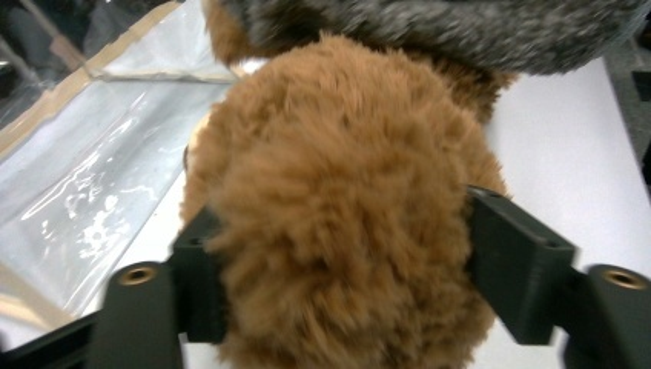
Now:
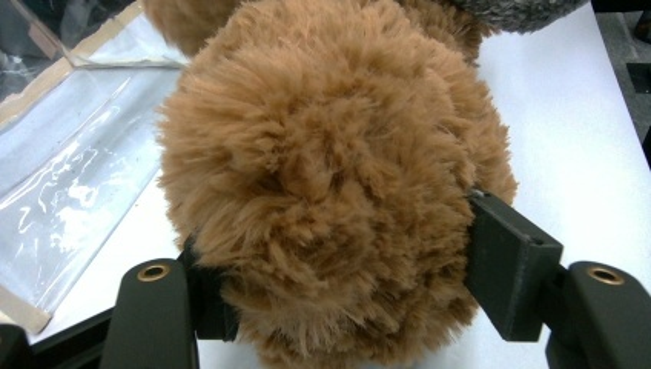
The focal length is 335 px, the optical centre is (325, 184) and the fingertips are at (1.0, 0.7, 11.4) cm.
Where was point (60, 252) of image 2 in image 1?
[85, 258]
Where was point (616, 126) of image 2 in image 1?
[615, 149]
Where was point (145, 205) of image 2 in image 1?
[163, 214]
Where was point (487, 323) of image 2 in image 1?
[497, 328]
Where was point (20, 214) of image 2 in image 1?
[45, 221]
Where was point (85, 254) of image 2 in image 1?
[108, 260]
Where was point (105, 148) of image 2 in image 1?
[124, 158]
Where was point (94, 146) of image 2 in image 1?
[114, 156]
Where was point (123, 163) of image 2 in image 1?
[142, 173]
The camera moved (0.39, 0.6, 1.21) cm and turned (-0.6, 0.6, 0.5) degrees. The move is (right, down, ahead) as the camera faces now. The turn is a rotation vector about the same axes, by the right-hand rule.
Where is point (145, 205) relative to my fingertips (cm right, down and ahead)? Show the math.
Same point in image 1: (163, 214)
Lens distortion: small
Without the rotation = (163, 214) rotated by (0.6, -0.6, -0.5) degrees = (159, 212)
Parallax in x = 159 − 145 = 14 px
Pixels from centre = 159 − 325 = -166 px
Depth = (focal length × move right − pixels from centre × move ahead) / parallax = (335 × 0.39 − (-166) × 1.21) / 14 = (130.65 − (-200.86)) / 14 = 331.51 / 14 = 23.7 cm
Right of the camera ≈ -12.9 cm
Down from the camera ≈ 1.5 cm
From the fingertips = (right, down, depth) − fingertips = (-12.9, 1.5, 23.7) − (1.0, 0.7, 11.4) = (-13.9, 0.8, 12.3) cm
Between the fingers? no
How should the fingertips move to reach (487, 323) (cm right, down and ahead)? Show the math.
Same point in image 1: (497, 328)
Lens distortion: small
Without the rotation = (497, 328) rotated by (0.6, -0.6, -0.5) degrees = (493, 322)
Parallax in x = 493 − 487 = 6 px, too small to triangulate
Depth ≈ 15.0 cm
Right of the camera = (x − centre x) × depth / focal length = (487 − 325) × 15.0 / 335 = 7.3 cm
Down from the camera = (y − centre y) × depth / focal length = (323 − 184) × 15.0 / 335 = 6.2 cm
From the fingertips = (right, down, depth) − fingertips = (7.3, 6.2, 15.0) − (1.0, 0.7, 11.4) = (6.3, 5.5, 3.6) cm
Between the fingers? no
